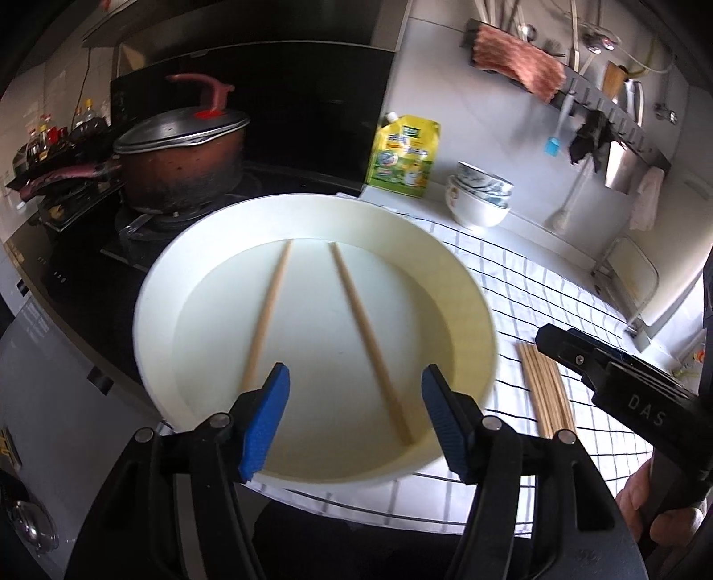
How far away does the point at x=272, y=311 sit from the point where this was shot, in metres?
0.249 m.
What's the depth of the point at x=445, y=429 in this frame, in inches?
3.3 in.
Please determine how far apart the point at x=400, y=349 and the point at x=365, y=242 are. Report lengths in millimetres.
149 mm.
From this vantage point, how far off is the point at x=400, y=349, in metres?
0.248 m.
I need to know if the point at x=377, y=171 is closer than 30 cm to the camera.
No.
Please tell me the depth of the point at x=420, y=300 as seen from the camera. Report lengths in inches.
11.7 in.
